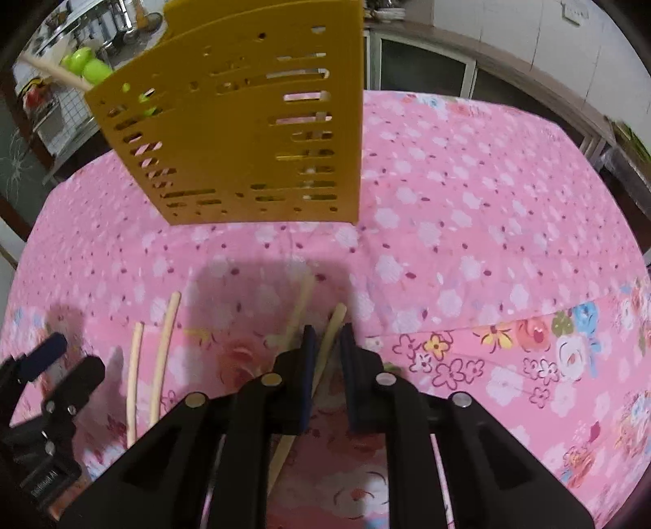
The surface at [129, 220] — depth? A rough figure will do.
It's roughly 18 cm from the lens.

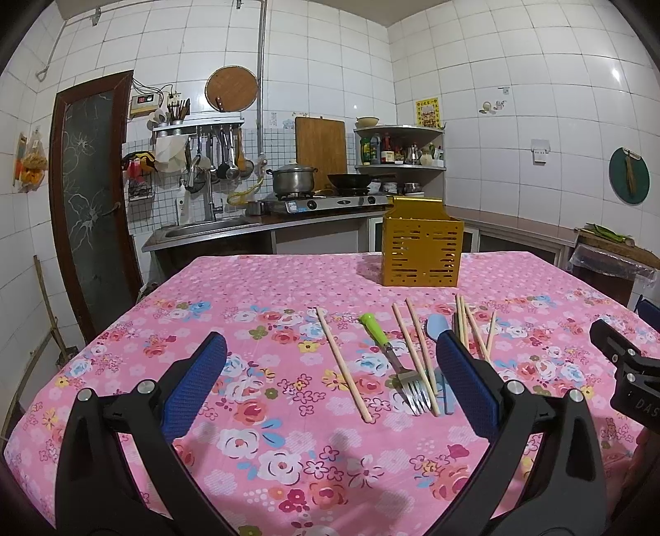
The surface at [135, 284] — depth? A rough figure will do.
It's roughly 132 cm from the lens.

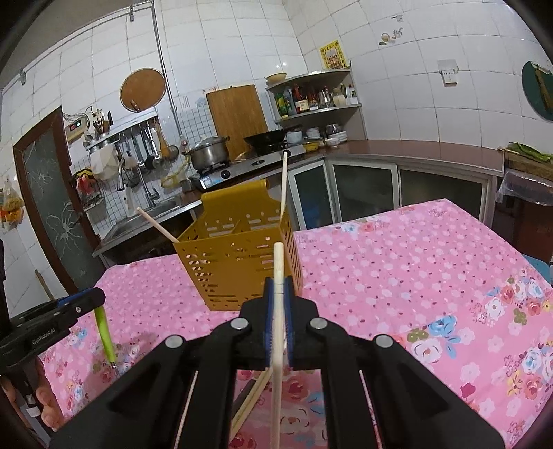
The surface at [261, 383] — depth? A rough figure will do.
It's roughly 18 cm from the lens.

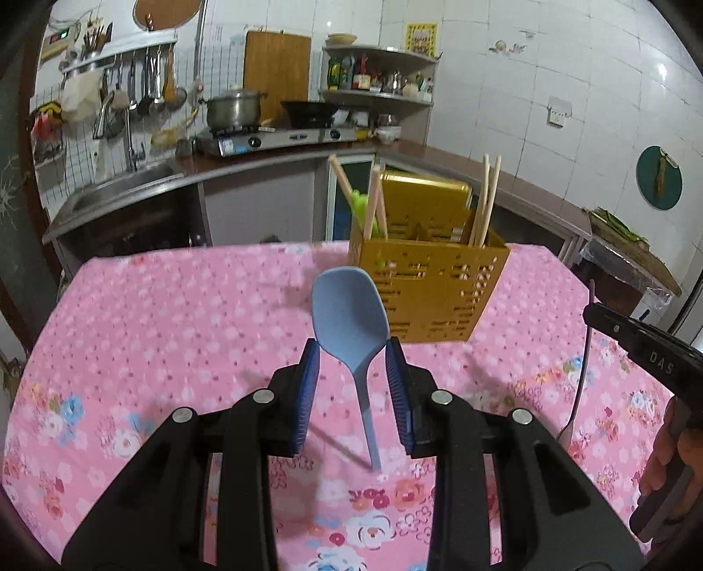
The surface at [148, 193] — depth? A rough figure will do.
It's roughly 66 cm from the lens.

